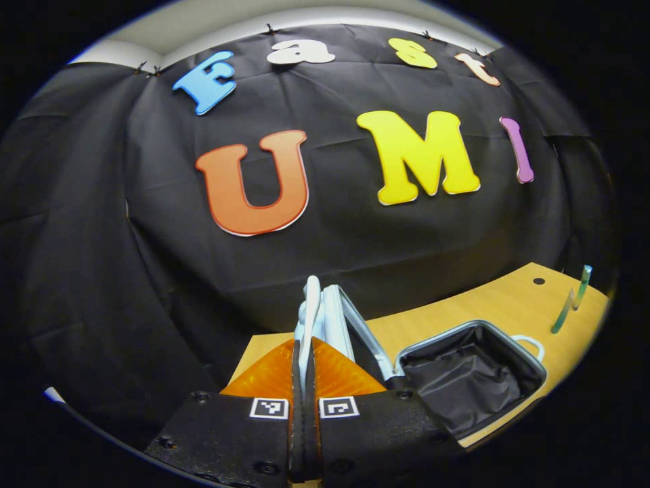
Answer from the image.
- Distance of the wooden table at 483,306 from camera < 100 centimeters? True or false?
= true
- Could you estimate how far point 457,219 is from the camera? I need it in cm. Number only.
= 50.8
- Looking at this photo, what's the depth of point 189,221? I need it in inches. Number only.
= 19.7
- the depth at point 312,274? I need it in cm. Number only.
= 52.3
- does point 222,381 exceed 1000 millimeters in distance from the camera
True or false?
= false
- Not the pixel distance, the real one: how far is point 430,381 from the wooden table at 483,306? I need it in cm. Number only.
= 32.6
